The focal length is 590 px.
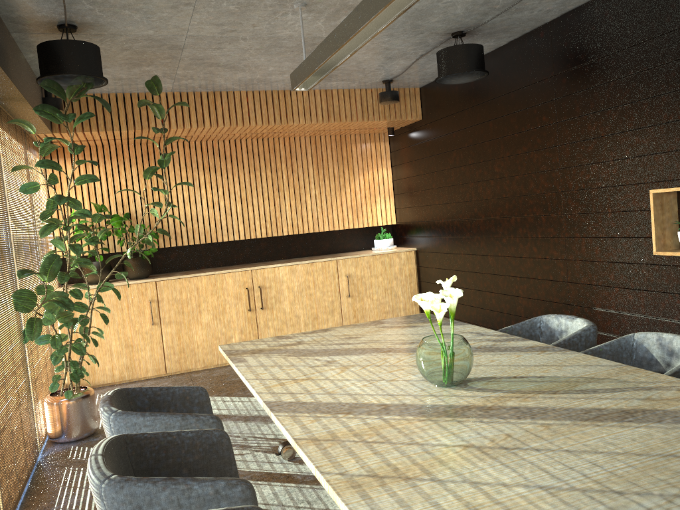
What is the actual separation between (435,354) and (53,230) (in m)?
3.50

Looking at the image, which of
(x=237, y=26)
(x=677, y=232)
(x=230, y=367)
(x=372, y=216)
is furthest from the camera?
(x=372, y=216)

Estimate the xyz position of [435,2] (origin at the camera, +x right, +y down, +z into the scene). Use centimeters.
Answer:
(78, -205, 479)

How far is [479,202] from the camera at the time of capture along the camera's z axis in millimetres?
7008

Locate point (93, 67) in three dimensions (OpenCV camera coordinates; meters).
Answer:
(-1.88, -1.43, 4.50)

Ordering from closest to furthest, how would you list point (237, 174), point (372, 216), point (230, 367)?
point (230, 367) → point (237, 174) → point (372, 216)

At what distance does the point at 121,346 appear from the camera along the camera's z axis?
24.3 ft

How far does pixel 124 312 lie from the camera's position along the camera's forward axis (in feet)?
24.3

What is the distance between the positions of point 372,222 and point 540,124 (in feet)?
12.1

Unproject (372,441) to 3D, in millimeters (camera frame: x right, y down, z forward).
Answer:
(132, 749, 2359)

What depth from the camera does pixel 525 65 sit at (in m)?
5.96

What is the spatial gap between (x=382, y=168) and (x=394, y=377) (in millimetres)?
6268

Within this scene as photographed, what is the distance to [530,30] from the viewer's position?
584 centimetres

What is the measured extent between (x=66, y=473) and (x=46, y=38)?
3509mm

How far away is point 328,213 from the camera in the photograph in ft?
29.2

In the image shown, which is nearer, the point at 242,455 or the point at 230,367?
the point at 242,455

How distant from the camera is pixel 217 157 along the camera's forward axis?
8.31m

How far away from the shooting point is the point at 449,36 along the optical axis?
5.77 metres

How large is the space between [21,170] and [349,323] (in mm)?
4559

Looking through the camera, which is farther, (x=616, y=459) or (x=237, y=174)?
(x=237, y=174)

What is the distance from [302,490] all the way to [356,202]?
559cm

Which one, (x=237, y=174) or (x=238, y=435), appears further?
(x=237, y=174)

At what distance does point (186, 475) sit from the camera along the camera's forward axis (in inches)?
113
